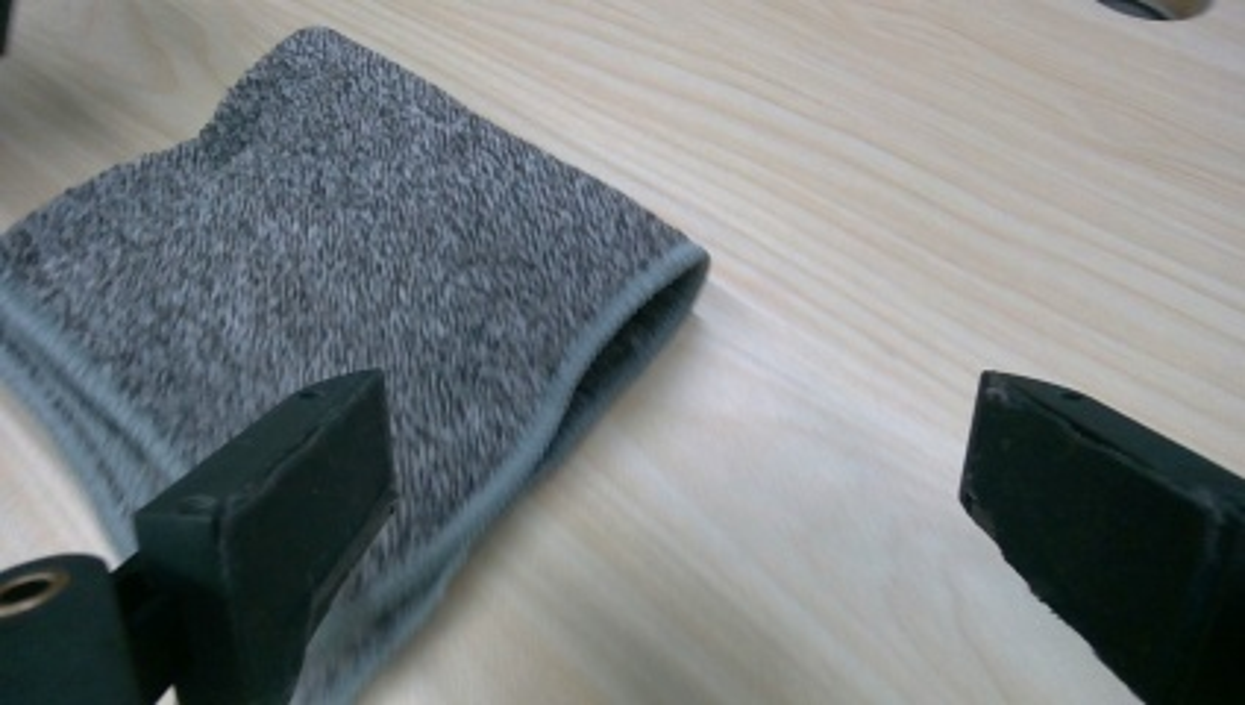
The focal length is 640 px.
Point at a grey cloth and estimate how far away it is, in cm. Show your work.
Pixel: (347, 236)
Edge pixels: (114, 542), (480, 120)
Span in the image = √((480 − 114)² + (542 − 120)²) = 559 px
Physical span ≈ 13.3 cm
Distance = focal length × physical span ÷ span in the image = 640 × 13.3 ÷ 559 = 15.2 cm
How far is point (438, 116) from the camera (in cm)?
17.7
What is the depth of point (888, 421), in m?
0.161
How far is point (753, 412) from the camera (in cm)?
16.3
